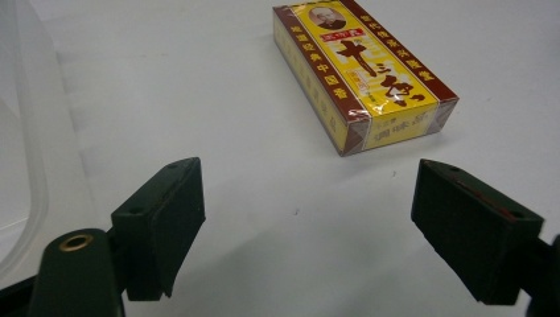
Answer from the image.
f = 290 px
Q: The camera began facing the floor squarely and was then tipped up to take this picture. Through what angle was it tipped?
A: About 38 deg.
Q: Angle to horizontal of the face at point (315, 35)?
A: About 1 deg.
